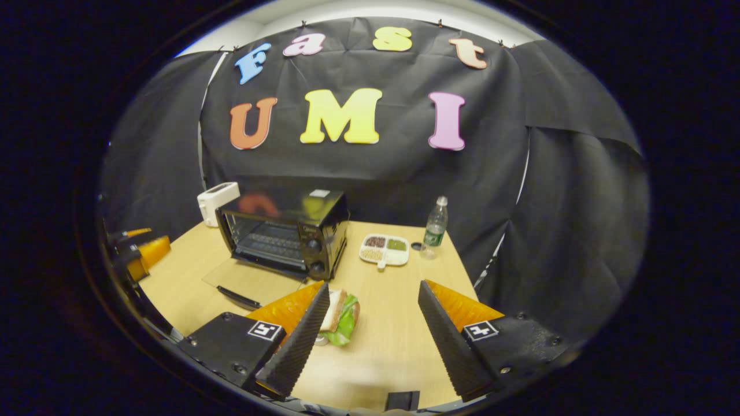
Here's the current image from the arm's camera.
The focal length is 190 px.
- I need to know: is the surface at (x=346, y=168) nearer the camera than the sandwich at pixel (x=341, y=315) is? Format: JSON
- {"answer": false}
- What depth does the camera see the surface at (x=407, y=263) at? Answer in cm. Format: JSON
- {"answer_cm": 53.6}
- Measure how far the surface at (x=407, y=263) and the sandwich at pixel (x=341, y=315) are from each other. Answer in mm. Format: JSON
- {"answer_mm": 309}
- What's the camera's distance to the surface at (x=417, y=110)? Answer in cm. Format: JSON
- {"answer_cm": 63.9}
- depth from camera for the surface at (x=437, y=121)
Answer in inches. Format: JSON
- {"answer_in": 25.3}
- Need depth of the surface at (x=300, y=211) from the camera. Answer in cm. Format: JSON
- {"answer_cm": 43.0}
